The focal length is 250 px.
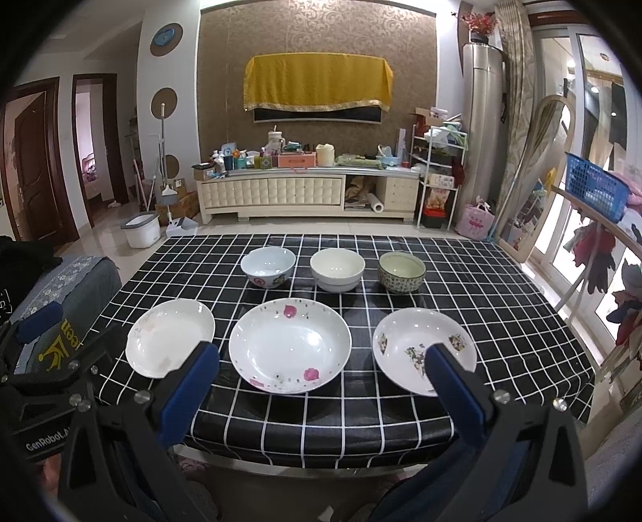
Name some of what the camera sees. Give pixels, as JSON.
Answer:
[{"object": "drying rack", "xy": [586, 209]}, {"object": "blue basket", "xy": [594, 189]}]

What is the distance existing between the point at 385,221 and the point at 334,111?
39.10 inches

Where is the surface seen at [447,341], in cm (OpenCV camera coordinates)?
(22.1, 12.0, 37.8)

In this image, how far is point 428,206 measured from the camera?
5.825ft

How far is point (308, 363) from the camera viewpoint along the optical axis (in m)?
0.351

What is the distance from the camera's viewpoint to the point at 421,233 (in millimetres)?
1766

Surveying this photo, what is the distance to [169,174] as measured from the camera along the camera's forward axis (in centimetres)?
187.0

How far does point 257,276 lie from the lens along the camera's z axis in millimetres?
452

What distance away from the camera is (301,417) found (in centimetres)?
28.1

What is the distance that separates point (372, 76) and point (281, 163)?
1053 mm

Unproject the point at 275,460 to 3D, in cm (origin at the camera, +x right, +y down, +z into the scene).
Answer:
(-6.3, 25.3, 25.6)

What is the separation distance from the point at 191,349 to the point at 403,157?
209.0 centimetres

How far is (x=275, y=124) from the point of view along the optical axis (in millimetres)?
1721

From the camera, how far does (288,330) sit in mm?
406

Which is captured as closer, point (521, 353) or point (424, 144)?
point (521, 353)

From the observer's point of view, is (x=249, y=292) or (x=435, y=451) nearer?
(x=435, y=451)

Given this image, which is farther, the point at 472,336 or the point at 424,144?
the point at 424,144

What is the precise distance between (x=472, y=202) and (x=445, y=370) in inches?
82.51
